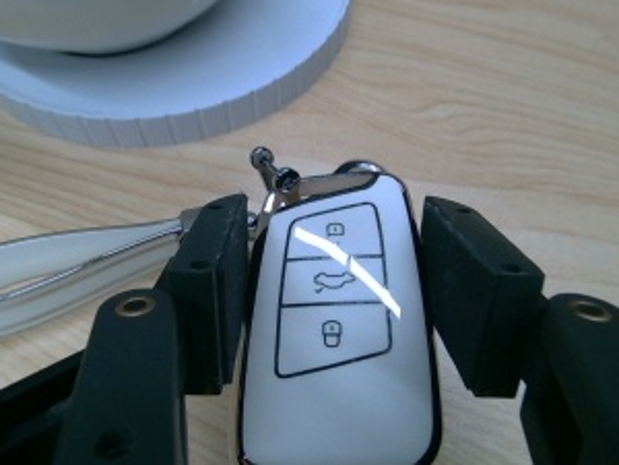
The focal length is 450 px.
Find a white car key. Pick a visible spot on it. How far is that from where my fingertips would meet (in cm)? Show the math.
Where the fingertips would meet: pixel (333, 243), depth ≈ 11.2 cm
White car key: pixel (339, 387), depth ≈ 7.0 cm
Forward = object depth − fingertip depth = 7.0 − 11.2 = -4.2 cm
Right of the fingertips ≈ -0.2 cm
Down from the fingertips ≈ 2.0 cm
Straight-line distance = √(forward² + right² + down²) = √((-4.2)² + (-0.2)² + 2.0²) = 4.7 cm
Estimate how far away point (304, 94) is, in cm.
17.6
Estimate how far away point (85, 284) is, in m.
0.13
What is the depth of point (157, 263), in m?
0.13
